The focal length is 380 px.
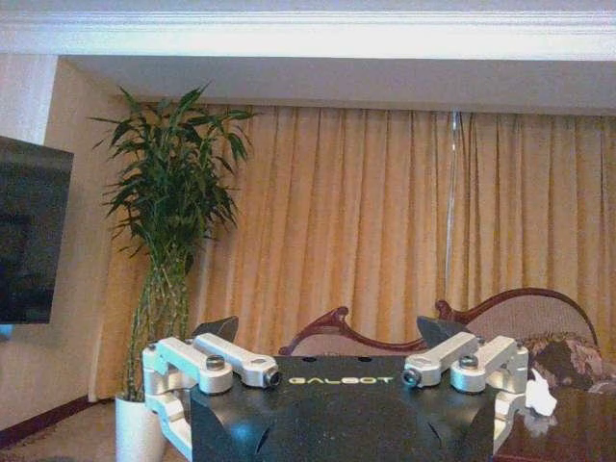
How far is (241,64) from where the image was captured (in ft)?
7.347

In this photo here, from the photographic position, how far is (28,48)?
90.60 inches

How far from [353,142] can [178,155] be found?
4.223 feet

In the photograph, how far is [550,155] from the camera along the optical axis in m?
2.715

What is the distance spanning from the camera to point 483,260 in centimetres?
265.7

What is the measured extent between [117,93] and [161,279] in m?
1.560

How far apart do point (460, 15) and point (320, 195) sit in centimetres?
139.1

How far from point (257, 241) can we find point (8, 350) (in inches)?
62.79

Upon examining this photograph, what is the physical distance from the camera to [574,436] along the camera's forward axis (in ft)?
2.087

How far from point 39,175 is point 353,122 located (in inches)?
80.26

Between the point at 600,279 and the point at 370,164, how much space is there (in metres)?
1.770

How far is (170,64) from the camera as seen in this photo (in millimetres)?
2297

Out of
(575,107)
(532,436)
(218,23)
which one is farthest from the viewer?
(575,107)

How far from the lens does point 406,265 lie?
8.792 ft

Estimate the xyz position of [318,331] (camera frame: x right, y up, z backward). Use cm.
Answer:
(4.4, -54.4, -215.2)

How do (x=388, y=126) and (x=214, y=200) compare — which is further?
(x=388, y=126)

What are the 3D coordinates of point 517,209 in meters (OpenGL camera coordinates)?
(1.476, 0.190, -2.688)

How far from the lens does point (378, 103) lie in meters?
2.692

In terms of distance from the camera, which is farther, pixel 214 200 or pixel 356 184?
pixel 356 184

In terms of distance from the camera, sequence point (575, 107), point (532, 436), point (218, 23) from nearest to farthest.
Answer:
point (532, 436)
point (218, 23)
point (575, 107)

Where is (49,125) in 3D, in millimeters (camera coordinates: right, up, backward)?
(-1566, 662, -2249)

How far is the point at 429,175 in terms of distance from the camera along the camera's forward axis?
2748 mm

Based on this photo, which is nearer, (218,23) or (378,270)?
(218,23)
